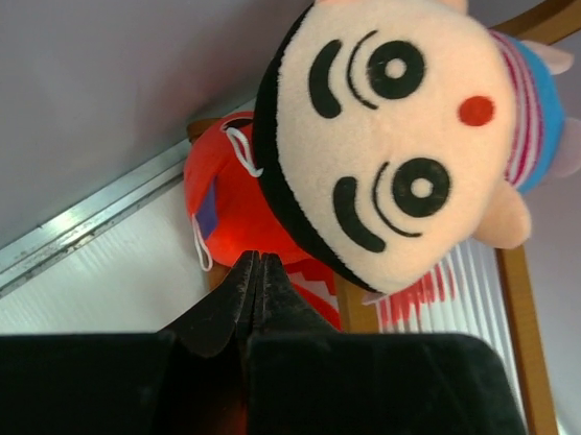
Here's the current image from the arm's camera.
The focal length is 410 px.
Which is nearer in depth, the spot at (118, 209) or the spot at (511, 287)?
the spot at (511, 287)
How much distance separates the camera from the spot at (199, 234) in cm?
approximately 26.6 cm
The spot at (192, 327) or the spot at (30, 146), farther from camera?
the spot at (30, 146)
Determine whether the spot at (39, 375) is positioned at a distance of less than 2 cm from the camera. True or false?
false
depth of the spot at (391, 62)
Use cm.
approximately 14.4 cm
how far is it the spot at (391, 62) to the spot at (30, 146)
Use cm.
approximately 16.2 cm
